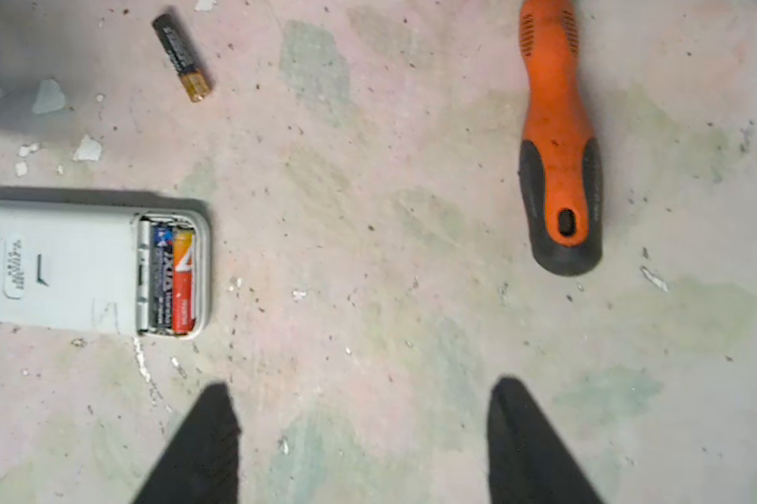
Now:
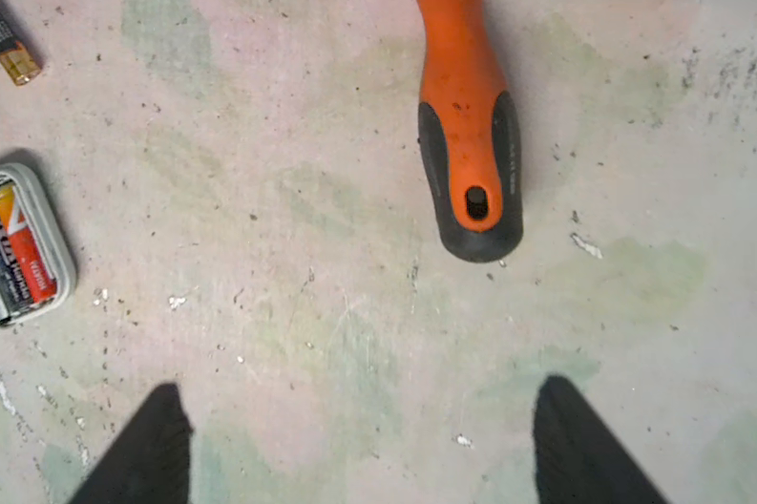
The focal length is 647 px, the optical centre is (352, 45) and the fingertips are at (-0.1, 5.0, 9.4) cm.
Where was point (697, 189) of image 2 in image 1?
[751, 238]
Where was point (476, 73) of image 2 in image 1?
[572, 118]
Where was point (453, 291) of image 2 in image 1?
[537, 308]
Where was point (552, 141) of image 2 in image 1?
[627, 187]
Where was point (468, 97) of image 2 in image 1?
[564, 137]
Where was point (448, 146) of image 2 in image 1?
[546, 175]
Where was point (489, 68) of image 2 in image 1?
[581, 117]
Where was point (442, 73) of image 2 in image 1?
[543, 117]
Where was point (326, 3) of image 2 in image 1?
[447, 58]
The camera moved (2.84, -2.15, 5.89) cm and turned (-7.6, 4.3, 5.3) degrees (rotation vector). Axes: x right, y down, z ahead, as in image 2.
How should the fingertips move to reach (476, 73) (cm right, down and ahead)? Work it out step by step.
In image 1: (572, 118)
Lens distortion: small
With the camera's turn undone = (572, 118) rotated by (7.6, -4.3, -5.3) degrees = (520, 13)
Shift in y = 13 - 73 = -60 px
Pixels from centre = 13 - 45 = -32 px
Depth = (focal length * move down - pixels from centre * move ahead) / shift = (647 * (-2.15) - (-32) * 5.89) / (-60) = (-1391.05 - (-188.48)) / (-60) = -1202.57 / (-60) = 20.0 cm
Right of the camera = (x - centre x) * depth / focal length = (476 - 352) * 20.0 / 647 = 3.8 cm
Down from the camera = (y - centre y) * depth / focal length = (73 - 45) * 20.0 / 647 = 0.9 cm
From the fingertips = (right, down, depth) - fingertips = (3.8, 0.9, 20.0) - (-0.1, 5.0, 9.4) = (3.9, -4.1, 10.6) cm
Between the fingers? no
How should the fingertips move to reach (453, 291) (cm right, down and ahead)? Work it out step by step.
In image 1: (537, 308)
Lens distortion: small
With the camera's turn undone = (537, 308) rotated by (7.6, -4.3, -5.3) degrees = (497, 194)
Shift in y = 194 - 291 = -97 px
Pixels from centre = 194 - 45 = 149 px
Depth = (focal length * move down - pixels from centre * move ahead) / shift = (647 * (-2.15) - 149 * 5.89) / (-97) = (-1391.05 - 877.61) / (-97) = -2268.66 / (-97) = 23.4 cm
Right of the camera: about 3.6 cm
Down from the camera: about 8.3 cm
From the fingertips = (right, down, depth) - fingertips = (3.6, 8.3, 23.4) - (-0.1, 5.0, 9.4) = (3.7, 3.3, 14.0) cm
Between the fingers? no
